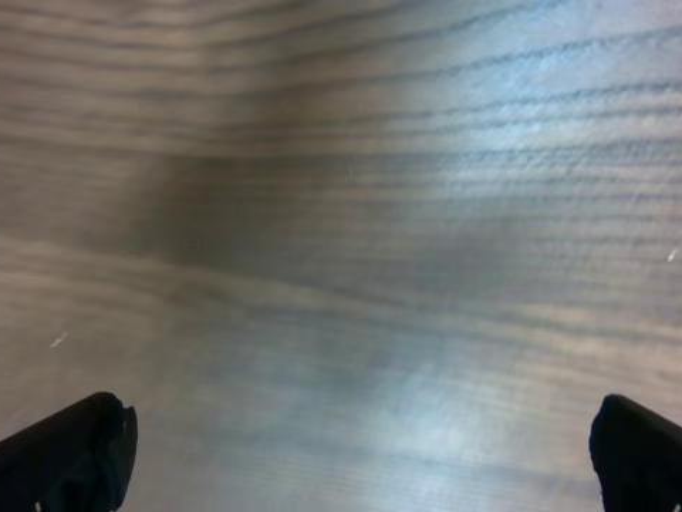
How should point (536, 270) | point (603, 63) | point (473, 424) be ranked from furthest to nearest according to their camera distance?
point (473, 424) → point (536, 270) → point (603, 63)

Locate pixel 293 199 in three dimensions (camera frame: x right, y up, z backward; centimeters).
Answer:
(-1.7, 2.0, -16.4)

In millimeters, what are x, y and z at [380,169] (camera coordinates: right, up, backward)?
(13, 29, -158)

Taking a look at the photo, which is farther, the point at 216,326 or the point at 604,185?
the point at 216,326

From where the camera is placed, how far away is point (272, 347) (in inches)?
7.21

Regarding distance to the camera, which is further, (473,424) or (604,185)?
(473,424)

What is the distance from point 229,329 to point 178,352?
0.025 m

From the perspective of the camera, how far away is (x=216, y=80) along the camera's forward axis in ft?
0.507

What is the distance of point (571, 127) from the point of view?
148mm

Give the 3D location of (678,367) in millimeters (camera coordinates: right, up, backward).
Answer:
(126, -42, -169)

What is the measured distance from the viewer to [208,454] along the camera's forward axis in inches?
8.00

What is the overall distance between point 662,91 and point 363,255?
0.109 metres

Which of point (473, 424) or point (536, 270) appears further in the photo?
point (473, 424)

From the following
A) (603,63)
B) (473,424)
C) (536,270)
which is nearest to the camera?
(603,63)

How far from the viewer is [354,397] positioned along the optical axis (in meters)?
0.186

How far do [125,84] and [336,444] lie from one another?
16.0cm

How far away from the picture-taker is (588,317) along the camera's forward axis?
166mm

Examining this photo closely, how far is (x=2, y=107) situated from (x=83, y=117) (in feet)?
0.100

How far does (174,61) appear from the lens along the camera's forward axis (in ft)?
0.505

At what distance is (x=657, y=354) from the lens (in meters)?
0.168

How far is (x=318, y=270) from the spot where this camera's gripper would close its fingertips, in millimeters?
82

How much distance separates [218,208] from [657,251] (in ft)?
0.508

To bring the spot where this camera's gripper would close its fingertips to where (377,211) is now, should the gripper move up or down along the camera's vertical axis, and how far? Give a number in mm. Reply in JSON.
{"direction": "up", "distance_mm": 50}

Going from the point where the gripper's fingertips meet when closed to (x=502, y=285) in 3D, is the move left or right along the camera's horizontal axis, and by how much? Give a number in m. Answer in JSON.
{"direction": "right", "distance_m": 0.058}

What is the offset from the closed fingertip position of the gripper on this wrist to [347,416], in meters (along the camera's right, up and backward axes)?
(0.002, -0.032, -0.094)

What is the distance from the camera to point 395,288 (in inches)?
6.71

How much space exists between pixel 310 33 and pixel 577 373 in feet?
0.509
